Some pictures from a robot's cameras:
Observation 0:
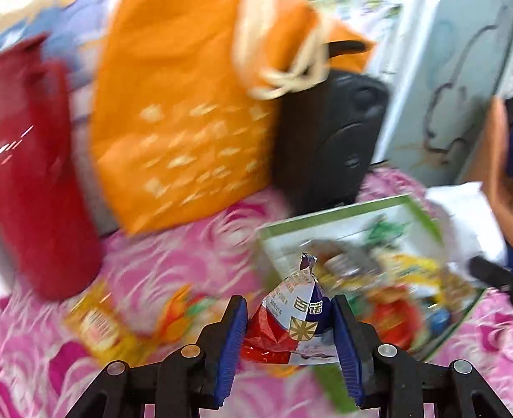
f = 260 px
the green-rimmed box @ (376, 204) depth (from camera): 0.351 metres
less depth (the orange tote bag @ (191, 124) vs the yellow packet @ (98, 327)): The yellow packet
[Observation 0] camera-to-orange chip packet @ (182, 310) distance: 0.252 metres
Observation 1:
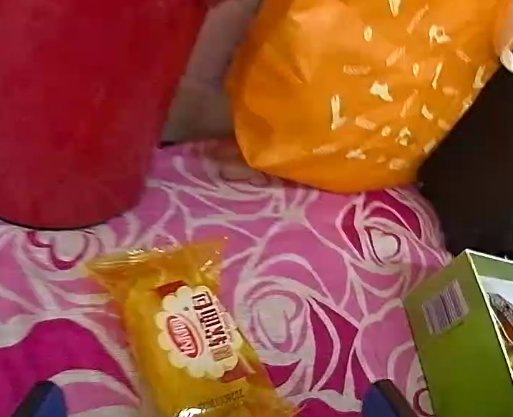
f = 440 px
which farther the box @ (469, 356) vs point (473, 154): Point (473, 154)
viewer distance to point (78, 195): 0.230 metres
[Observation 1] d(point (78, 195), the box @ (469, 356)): 0.259 metres
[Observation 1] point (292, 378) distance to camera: 0.231 metres
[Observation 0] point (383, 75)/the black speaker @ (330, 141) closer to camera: The black speaker @ (330, 141)
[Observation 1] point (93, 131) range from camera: 0.213 metres
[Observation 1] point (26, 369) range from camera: 0.163 metres
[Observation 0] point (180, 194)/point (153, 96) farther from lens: Point (180, 194)
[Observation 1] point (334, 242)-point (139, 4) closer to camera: Point (139, 4)
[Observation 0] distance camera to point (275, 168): 0.424 metres
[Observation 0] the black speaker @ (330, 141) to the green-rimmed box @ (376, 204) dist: 0.125 metres
